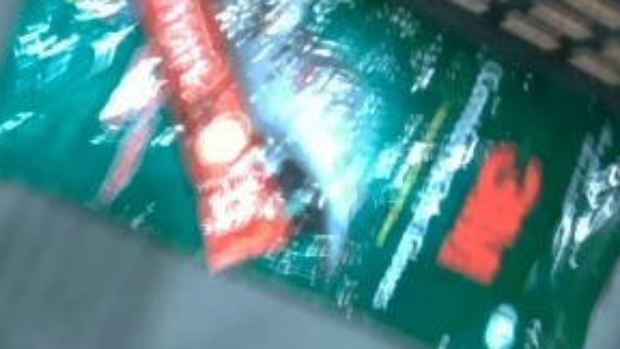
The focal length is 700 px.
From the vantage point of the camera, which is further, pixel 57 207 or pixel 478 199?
pixel 478 199

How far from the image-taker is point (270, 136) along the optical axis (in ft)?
1.00

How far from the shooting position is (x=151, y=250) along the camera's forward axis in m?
0.30

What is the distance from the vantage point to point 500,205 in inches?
12.73

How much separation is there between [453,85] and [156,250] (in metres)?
0.15

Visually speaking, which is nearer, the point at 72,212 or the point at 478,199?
the point at 72,212

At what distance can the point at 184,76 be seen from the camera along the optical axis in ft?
0.96

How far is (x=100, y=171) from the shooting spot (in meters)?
0.29

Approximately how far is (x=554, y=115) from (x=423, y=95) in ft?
0.21

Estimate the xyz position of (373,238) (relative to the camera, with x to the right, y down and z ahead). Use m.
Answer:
(0.029, 0.029, 0.316)

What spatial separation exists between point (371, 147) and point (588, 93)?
103mm

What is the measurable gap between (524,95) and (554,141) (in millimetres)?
27

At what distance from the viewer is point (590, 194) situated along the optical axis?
330 mm

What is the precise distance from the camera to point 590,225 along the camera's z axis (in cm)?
33.2

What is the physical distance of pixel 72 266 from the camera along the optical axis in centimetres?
29.6

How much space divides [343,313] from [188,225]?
0.08 meters

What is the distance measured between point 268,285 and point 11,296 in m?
0.11

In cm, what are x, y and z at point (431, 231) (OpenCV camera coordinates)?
(5.6, 2.6, 32.0)

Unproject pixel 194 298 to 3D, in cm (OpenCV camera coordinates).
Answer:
(-5.0, 5.4, 30.7)

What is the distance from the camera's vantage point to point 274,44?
0.30 metres

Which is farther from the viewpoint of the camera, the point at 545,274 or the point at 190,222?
the point at 545,274
